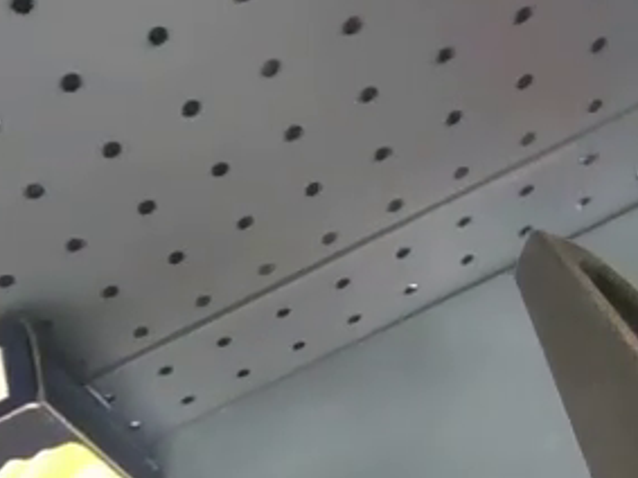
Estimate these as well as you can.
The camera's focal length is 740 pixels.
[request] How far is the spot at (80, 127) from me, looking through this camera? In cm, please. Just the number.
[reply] 19.5
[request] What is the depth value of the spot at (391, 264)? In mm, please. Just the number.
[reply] 292
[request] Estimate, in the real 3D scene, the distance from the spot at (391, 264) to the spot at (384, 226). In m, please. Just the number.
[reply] 0.022
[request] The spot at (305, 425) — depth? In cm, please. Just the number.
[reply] 29.7
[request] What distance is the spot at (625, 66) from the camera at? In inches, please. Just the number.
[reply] 10.7
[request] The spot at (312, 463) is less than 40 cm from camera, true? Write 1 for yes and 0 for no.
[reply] 1
